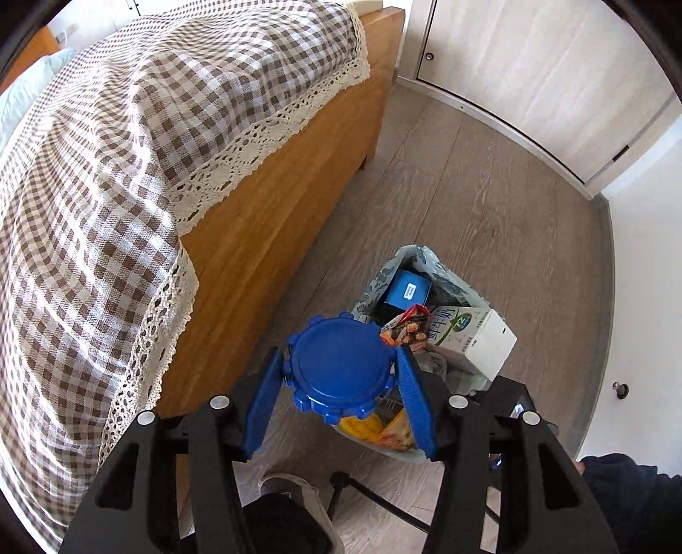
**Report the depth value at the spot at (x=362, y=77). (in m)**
0.25 m

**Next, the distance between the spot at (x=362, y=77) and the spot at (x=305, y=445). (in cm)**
65 cm

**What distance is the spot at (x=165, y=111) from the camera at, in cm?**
10 cm

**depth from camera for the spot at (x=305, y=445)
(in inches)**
19 in

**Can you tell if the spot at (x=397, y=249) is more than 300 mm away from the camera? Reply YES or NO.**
YES

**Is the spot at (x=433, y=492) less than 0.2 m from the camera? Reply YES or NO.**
NO

